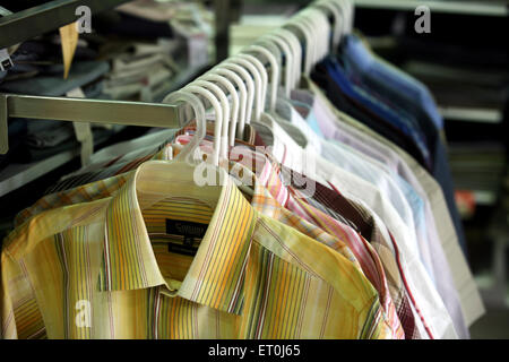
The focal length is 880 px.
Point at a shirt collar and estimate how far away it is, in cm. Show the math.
Location: (210, 251)
Edge pixels: (105, 234), (246, 257)
Size in the image = √((246 - 105)² + (257 - 234)²) = 143 px
Actual size ≈ 16.0 cm
Depth = focal length × actual size / size in the image = 880 × 16.0 / 143 = 98.5 cm
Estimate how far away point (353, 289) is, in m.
0.952
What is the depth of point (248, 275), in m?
1.013
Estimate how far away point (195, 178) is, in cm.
99.8
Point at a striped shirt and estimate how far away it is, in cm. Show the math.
Location: (302, 210)
Edge pixels: (44, 197), (397, 272)
Size in the image = √((397 - 44)² + (272 - 197)²) = 361 px
Actual size ≈ 42.0 cm
Depth = focal length × actual size / size in the image = 880 × 42.0 / 361 = 102.4 cm
